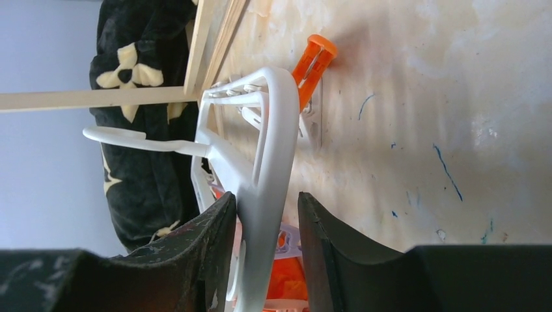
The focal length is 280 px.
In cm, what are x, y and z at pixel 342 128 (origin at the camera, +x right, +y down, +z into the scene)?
(4.0, -1.8, 17.2)

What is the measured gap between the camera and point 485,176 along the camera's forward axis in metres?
0.099

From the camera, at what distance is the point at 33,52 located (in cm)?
65.8

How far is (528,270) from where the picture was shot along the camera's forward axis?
0.108 ft

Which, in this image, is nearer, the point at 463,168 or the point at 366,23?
the point at 463,168

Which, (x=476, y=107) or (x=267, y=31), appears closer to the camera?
(x=476, y=107)

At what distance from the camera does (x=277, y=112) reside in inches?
4.54

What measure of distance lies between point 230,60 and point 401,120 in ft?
0.934

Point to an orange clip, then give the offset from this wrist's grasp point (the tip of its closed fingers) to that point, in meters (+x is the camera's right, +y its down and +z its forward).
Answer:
[313,62], offset (0.025, -0.074, 0.008)

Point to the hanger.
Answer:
(273, 130)

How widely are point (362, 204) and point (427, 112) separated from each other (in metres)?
0.068

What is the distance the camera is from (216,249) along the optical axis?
0.087 meters

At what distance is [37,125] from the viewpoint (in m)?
0.669

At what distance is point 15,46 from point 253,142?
0.705 metres

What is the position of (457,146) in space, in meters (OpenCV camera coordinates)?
(0.070, -0.004, 0.107)

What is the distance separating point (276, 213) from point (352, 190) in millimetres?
72

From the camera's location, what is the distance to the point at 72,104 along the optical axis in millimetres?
413

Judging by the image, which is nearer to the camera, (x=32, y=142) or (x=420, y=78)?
(x=420, y=78)

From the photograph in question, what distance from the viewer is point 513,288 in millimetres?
32
